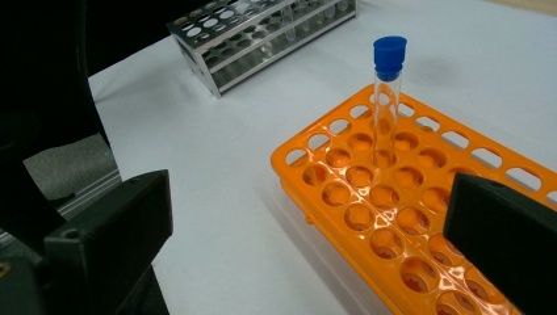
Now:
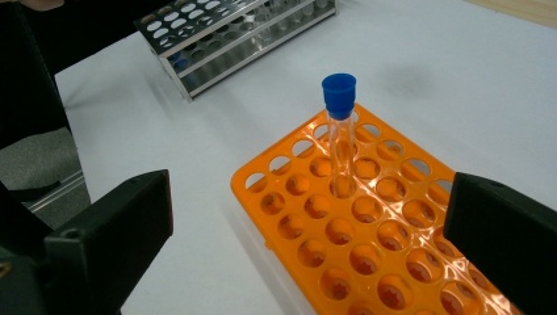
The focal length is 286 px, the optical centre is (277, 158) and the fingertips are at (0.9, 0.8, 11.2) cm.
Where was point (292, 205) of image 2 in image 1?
[334, 176]
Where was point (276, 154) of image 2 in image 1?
[315, 132]
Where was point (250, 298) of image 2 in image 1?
[291, 273]
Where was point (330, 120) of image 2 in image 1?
[378, 83]
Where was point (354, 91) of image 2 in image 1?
[404, 49]
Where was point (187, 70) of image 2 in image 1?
[218, 65]
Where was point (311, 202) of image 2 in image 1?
[353, 174]
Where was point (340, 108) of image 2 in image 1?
[390, 67]
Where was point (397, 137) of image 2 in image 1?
[432, 113]
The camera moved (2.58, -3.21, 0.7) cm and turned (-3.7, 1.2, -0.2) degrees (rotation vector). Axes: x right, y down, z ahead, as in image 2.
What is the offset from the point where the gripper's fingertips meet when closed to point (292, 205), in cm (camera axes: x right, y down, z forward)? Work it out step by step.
Same point in image 1: (334, 176)
Lens distortion: small
With the camera's turn undone = (334, 176) rotated by (3.7, -1.2, 0.2) degrees = (328, 158)
Parallax in y = 158 - 205 = -47 px
Pixels from centre = 158 - 158 = 0 px
Depth = (focal length × move down - pixels from centre × move ahead) / parallax = (286 × (-3.21) - 0 × 0.7) / (-47) = (-918.06 - 0) / (-47) = -918.06 / (-47) = 19.5 cm
Right of the camera = (x - centre x) × depth / focal length = (292 - 277) × 19.5 / 286 = 1.0 cm
Down from the camera = (y - centre y) × depth / focal length = (205 - 158) × 19.5 / 286 = 3.2 cm
From the fingertips = (right, down, depth) - fingertips = (1.0, 3.2, 19.5) - (0.9, 0.8, 11.2) = (0.1, 2.4, 8.3) cm
Would closing now pinch that exact spot? no
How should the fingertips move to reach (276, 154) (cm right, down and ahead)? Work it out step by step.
Same point in image 1: (315, 132)
Lens distortion: small
With the camera's turn undone = (315, 132) rotated by (3.7, -1.2, 0.2) degrees = (309, 113)
Parallax in y = 113 - 154 = -41 px
Pixels from centre = 113 - 158 = -45 px
Depth = (focal length × move down - pixels from centre × move ahead) / parallax = (286 × (-3.21) - (-45) × 0.7) / (-41) = (-918.06 - (-31.5)) / (-41) = -886.56 / (-41) = 21.6 cm
Right of the camera = (x - centre x) × depth / focal length = (276 - 277) × 21.6 / 286 = -0.1 cm
Down from the camera = (y - centre y) × depth / focal length = (154 - 158) × 21.6 / 286 = -0.3 cm
From the fingertips = (right, down, depth) - fingertips = (-0.1, -0.3, 21.6) - (0.9, 0.8, 11.2) = (-1.0, -1.1, 10.4) cm
Would closing now pinch that exact spot? no
